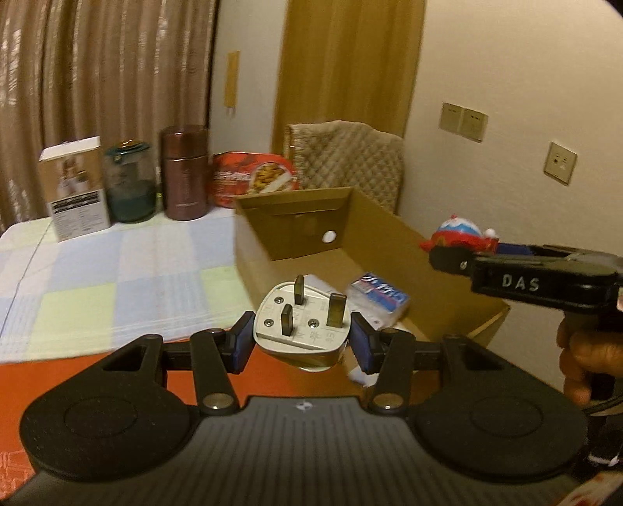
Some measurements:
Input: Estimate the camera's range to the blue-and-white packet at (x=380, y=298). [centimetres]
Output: Around 39.3 cm
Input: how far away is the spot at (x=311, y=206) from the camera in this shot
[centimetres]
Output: Around 47.9 cm
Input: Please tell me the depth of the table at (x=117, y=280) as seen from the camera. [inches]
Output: Around 15.9 in
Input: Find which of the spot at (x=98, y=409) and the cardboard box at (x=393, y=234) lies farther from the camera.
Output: The cardboard box at (x=393, y=234)
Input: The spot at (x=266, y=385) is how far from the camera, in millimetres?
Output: Around 303 mm
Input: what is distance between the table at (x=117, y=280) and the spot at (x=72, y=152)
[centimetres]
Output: Around 27.1 cm
